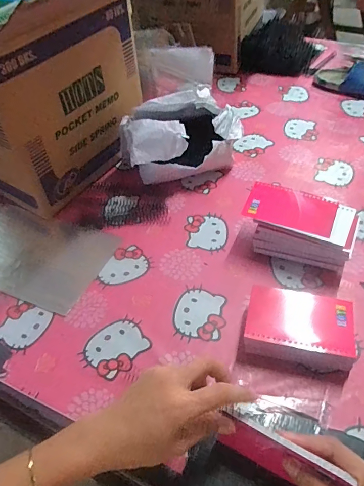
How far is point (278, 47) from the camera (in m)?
0.960
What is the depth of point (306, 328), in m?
0.446
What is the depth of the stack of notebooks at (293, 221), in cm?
57.6
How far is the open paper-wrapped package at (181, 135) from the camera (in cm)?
71.0
